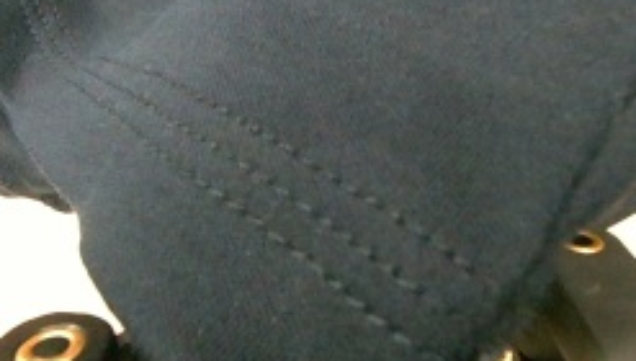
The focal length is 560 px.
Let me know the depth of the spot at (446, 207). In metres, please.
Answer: 0.06 m
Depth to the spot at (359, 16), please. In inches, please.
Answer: 3 in
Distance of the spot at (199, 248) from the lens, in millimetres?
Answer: 66 mm
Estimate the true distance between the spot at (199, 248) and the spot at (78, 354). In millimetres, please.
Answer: 18 mm
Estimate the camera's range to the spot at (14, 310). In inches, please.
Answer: 10 in
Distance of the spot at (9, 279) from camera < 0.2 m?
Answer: No
